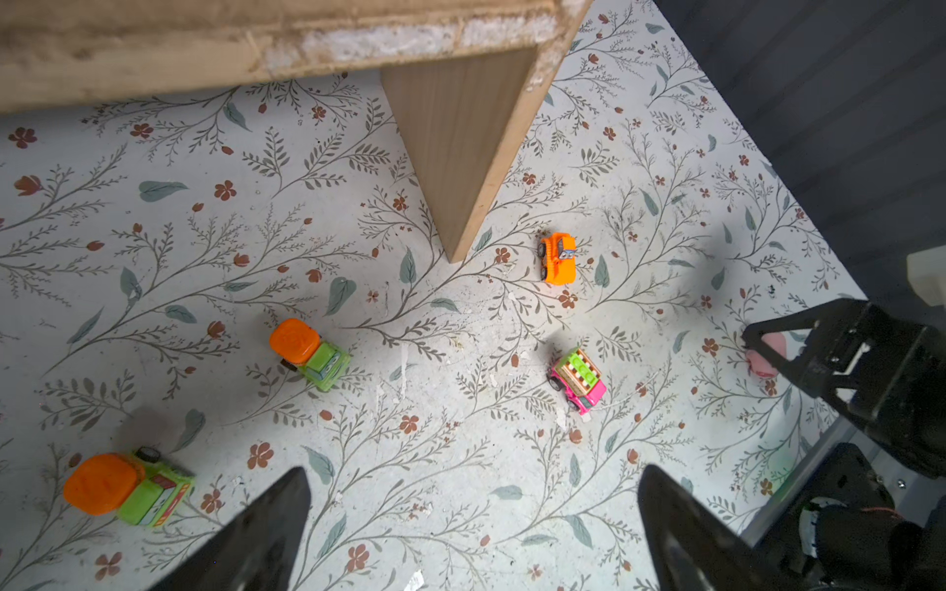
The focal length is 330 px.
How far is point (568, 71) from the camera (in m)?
0.405
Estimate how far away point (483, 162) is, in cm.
18.1
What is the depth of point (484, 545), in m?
0.252
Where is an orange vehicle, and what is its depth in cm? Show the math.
Pixel: (557, 249)
Opposite edges: (557, 233), (557, 284)
Size in pixels = 284 - 233 = 51 px
True size ≈ 4.6 cm
Depth = focal length · true size / size in pixels = 330 · 4.6 / 51 = 29.8 cm
